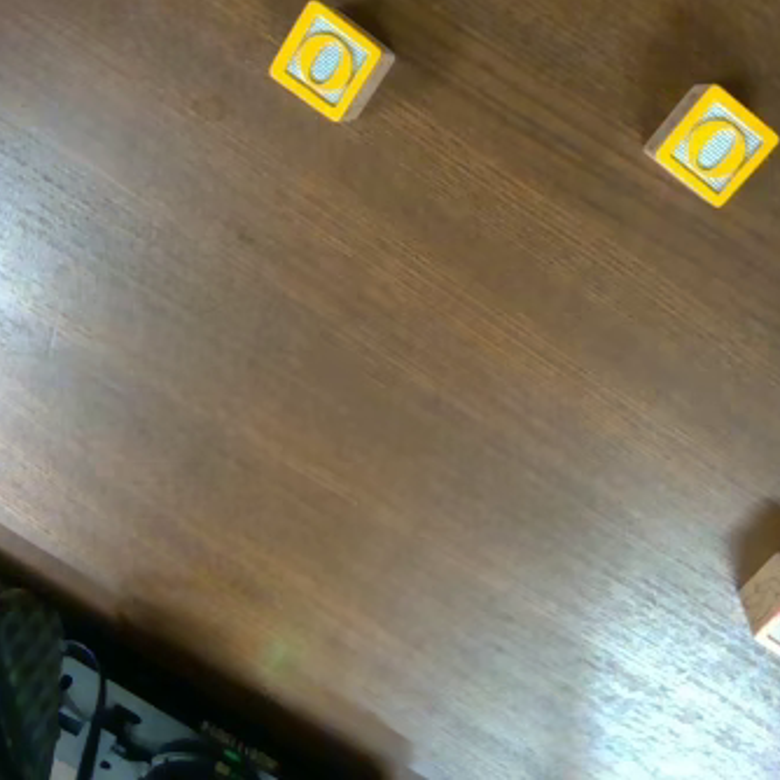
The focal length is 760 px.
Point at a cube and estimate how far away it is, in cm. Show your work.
Position in the image: (330, 64)
Opposite edges: (288, 36), (372, 92)
Span in pixels = √((372 - 288)² + (92 - 36)²) = 101 px
Physical span ≈ 3.4 cm
Depth = focal length × physical span / span in pixels = 760 × 3.4 / 101 = 25.6 cm
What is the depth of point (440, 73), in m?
0.289
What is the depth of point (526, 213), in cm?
30.2
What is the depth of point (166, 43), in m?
0.300
